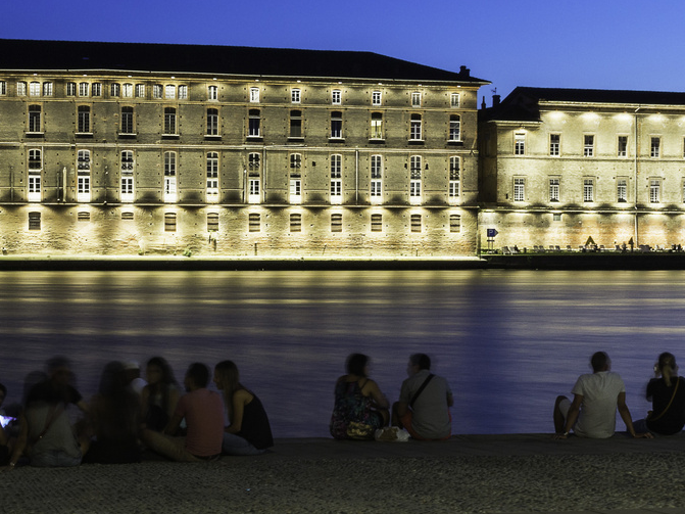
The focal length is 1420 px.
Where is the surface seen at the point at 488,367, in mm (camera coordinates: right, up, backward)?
(2750, -2082, -27341)

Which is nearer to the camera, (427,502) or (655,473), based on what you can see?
(427,502)

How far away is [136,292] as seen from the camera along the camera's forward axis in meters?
54.1

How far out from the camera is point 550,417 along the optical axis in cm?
1997

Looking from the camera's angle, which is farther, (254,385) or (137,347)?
(137,347)

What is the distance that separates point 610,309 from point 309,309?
33.7 feet

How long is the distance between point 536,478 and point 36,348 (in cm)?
2098

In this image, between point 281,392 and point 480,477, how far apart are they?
12.2 metres

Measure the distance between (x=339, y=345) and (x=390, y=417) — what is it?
1723 cm

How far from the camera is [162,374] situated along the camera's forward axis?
12883 mm

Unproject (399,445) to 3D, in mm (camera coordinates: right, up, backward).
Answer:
(503, -1683, -12931)

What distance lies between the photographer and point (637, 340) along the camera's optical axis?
34.1 m

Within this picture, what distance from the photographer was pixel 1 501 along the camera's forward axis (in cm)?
870

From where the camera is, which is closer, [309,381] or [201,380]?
[201,380]

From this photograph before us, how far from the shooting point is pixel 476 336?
34.7 meters

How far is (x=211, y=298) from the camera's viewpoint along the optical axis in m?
50.3

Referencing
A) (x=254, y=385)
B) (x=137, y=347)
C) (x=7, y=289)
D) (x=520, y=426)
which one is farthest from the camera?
(x=7, y=289)

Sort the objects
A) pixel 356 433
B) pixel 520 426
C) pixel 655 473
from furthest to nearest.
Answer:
pixel 520 426, pixel 356 433, pixel 655 473

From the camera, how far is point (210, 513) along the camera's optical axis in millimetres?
8360

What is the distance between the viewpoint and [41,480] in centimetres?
968

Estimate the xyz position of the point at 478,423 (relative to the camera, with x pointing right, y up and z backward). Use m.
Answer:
(1.81, -2.23, -19.38)

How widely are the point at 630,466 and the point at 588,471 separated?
513mm

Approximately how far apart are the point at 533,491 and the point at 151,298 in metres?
40.8
